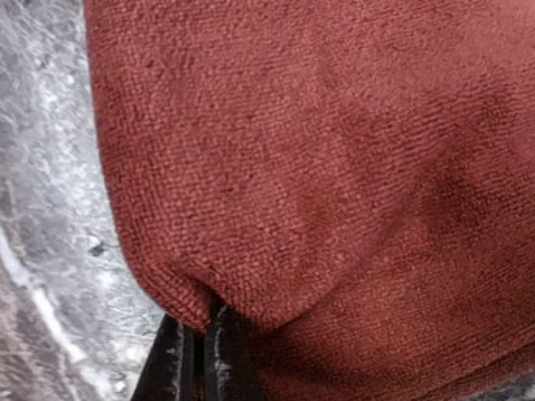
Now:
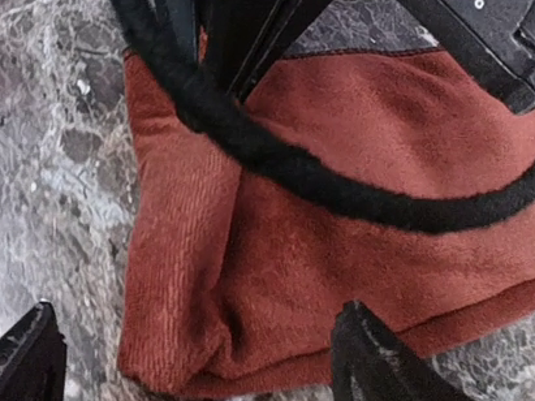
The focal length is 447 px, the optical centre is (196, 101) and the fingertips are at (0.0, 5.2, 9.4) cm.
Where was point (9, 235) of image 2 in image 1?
[43, 148]
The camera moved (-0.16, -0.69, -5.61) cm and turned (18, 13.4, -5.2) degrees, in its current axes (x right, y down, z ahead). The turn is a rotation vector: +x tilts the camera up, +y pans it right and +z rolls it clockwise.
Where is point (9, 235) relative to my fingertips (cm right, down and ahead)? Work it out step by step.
Match in image 1: (43, 148)
Lens distortion: too large to triangulate
Depth ≈ 15.7 cm
Right of the camera ≈ -7.2 cm
Down from the camera ≈ 5.2 cm
From the fingertips = (right, down, depth) − fingertips = (-7.2, 5.2, 15.7) − (0.0, 5.2, 9.4) = (-7.2, 0.0, 6.3) cm
Between the fingers? no
